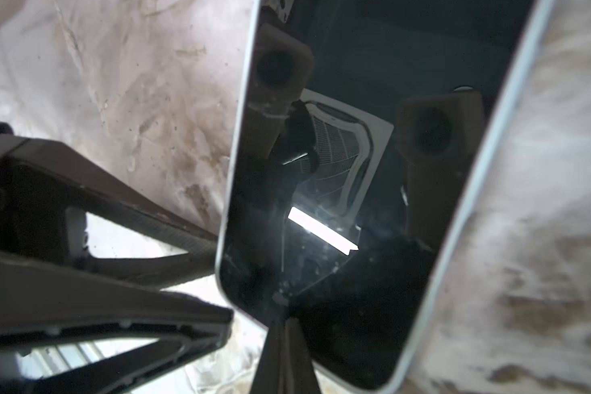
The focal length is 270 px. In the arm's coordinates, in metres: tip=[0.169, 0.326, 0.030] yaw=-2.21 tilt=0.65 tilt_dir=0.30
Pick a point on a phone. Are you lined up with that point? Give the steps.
Phone: at (399, 31)
Where the gripper would land, going straight down: (294, 321)
Offset right in the picture ~ 0.033 m
Offset up in the picture ~ 0.091 m
Picture right, in the arm's axes = (cos(yaw), sin(yaw)) = (cos(-2.21), sin(-2.21)) = (-0.597, -0.803)
Picture up, in the arm's axes = (-sin(yaw), cos(yaw)) = (0.803, -0.597)
Move = offset right * picture right + offset up * picture up = 0.033 * (-0.597, -0.803) + 0.091 * (0.803, -0.597) = (0.053, -0.081) m
Target = tip + move = (0.169, 0.326) + (0.053, -0.081) = (0.222, 0.245) m
Length of the move = sqrt(0.053**2 + (-0.081)**2) = 0.097 m
Lined up (within 0.02 m)? 0.097 >= 0.02, so no
